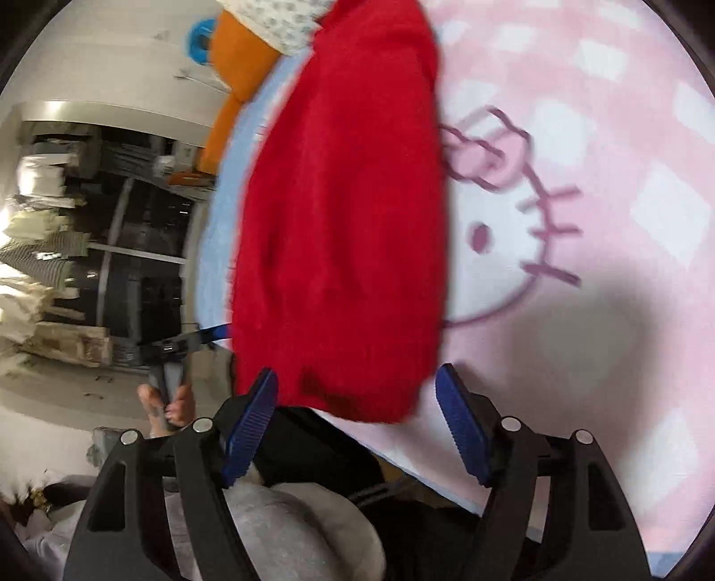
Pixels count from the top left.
- Give the depth of point (x=432, y=212) relative to the camera. Give it in millimetres.
- 126 millimeters
- How far is point (x=450, y=410) from point (x=139, y=206) (millimetres)?
- 3305 millimeters
- Where along the depth axis is point (x=180, y=257), counting from the camera (millimetres)?
- 2499 millimeters
